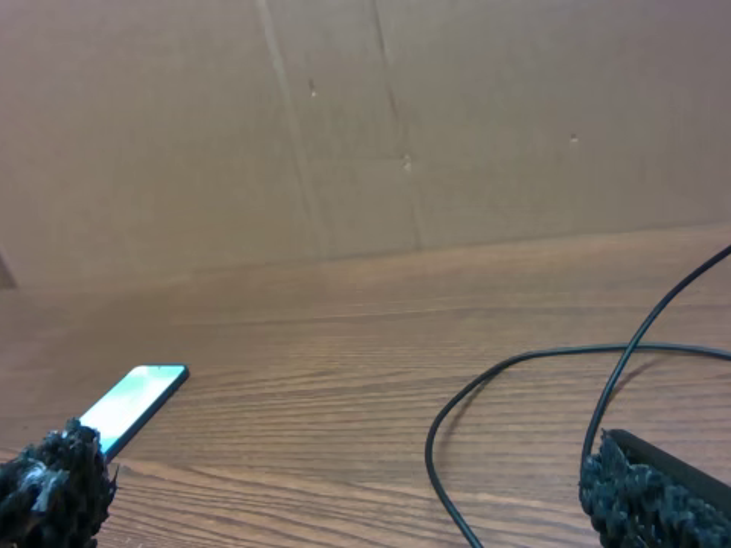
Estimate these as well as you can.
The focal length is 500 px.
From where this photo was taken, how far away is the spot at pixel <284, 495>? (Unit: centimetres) 33.7 cm
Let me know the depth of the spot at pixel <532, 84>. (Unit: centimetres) 53.0 cm
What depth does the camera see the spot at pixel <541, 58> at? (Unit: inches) 20.3 in
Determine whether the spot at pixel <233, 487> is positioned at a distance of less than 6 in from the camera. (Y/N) N
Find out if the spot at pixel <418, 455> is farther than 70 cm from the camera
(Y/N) N
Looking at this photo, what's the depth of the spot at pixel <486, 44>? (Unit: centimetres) 52.6 cm
